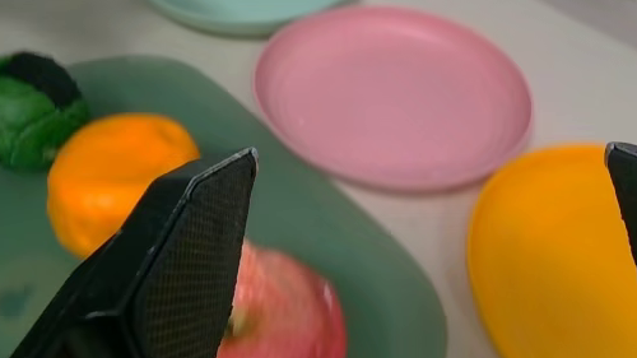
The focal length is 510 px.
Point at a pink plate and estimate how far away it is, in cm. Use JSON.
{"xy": [393, 97], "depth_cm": 36.8}
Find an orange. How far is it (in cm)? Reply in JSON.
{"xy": [101, 173], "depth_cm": 22.1}
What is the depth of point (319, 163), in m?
0.303
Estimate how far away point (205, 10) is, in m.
0.425
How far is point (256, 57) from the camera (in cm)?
38.9
